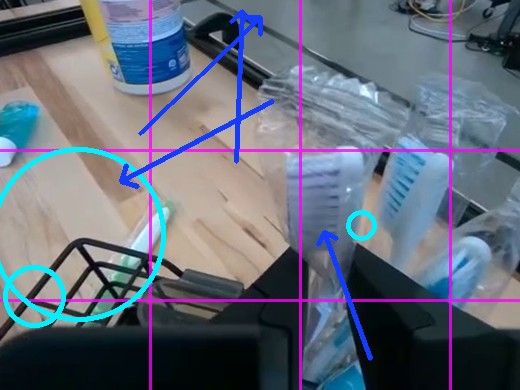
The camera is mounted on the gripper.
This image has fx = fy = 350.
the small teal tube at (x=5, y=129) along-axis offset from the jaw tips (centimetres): 27
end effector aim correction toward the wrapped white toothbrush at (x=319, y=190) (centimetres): left by 0, up by 3
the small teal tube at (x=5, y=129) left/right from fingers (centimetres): left by 31
